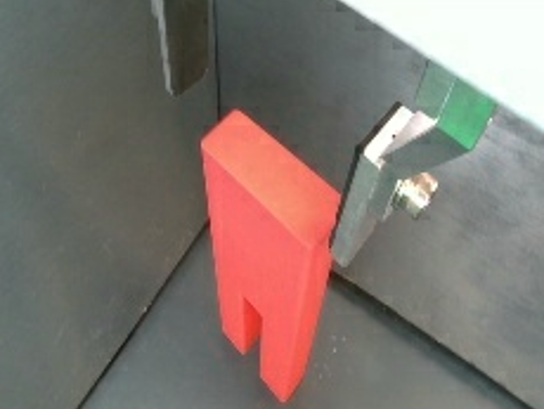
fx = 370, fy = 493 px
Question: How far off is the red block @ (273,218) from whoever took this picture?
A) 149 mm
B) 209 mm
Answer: A) 149 mm

